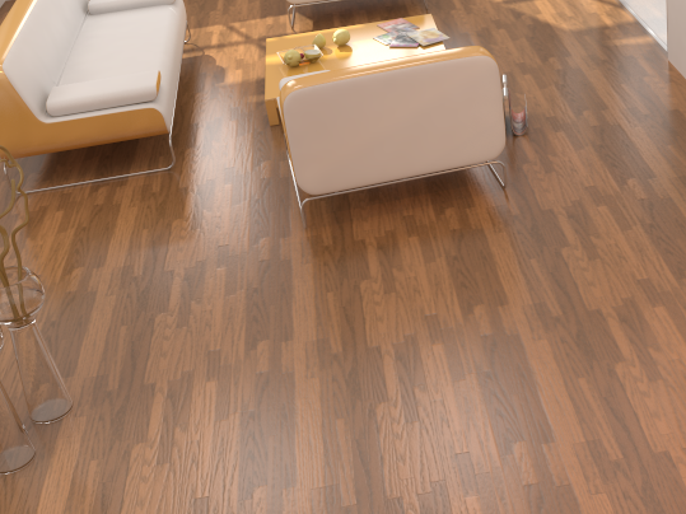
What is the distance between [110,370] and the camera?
4.17m

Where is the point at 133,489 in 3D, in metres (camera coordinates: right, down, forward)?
(-0.64, 0.72, 3.57)

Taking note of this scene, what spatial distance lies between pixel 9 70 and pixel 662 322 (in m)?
3.28

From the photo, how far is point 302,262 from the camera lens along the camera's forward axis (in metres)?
4.64

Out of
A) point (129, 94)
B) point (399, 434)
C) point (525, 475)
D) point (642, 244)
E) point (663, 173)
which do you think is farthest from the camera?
point (129, 94)

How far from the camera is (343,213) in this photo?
4965mm

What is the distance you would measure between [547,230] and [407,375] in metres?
1.06

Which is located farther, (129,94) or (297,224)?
(129,94)

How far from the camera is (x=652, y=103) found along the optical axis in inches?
216

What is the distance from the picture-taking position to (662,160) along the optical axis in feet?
16.2

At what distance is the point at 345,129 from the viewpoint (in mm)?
4638

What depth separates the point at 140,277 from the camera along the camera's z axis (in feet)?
15.5

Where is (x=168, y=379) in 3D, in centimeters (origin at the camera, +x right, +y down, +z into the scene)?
(-61, 43, 406)

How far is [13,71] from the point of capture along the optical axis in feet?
17.9

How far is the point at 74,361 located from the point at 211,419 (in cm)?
72

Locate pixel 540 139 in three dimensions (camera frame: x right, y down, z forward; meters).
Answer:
(0.94, -0.56, 5.31)

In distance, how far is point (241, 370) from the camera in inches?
159

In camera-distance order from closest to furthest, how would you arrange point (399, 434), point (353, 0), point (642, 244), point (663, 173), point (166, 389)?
point (399, 434), point (166, 389), point (642, 244), point (663, 173), point (353, 0)

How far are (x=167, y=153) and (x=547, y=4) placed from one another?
2712 millimetres

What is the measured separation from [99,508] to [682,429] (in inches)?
70.3

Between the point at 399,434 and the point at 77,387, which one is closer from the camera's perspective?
the point at 399,434

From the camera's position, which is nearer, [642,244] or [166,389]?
[166,389]

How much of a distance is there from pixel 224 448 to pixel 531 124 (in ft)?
8.42
